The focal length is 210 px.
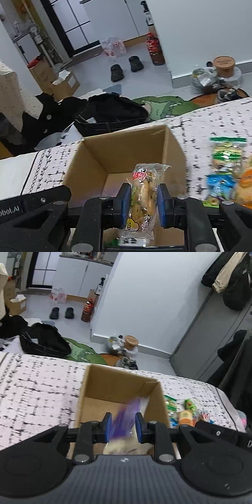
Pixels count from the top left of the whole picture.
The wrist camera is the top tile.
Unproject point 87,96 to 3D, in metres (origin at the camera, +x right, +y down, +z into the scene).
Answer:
(-0.340, -0.256, 1.803)

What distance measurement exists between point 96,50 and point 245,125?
9.330 ft

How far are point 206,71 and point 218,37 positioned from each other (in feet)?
0.847

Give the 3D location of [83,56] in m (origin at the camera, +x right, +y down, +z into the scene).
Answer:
(-0.632, -1.027, 2.941)

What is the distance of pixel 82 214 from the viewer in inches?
3.10

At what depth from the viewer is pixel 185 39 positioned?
1204 mm

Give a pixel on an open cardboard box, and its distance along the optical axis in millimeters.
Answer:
(94,160), 375 millimeters

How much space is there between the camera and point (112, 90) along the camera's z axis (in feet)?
5.636

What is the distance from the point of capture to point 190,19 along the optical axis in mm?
1108

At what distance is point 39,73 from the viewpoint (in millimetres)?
1814

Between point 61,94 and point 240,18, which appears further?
point 61,94

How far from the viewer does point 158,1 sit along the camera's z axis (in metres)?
1.069

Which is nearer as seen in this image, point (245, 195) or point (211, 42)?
point (245, 195)

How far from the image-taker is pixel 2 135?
4.681 feet

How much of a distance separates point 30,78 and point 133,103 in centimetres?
106.0

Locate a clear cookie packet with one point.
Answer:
(143,194)

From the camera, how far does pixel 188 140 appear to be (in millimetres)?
383

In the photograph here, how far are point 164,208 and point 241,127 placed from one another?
1.068 ft

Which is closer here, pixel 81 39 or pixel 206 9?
pixel 206 9
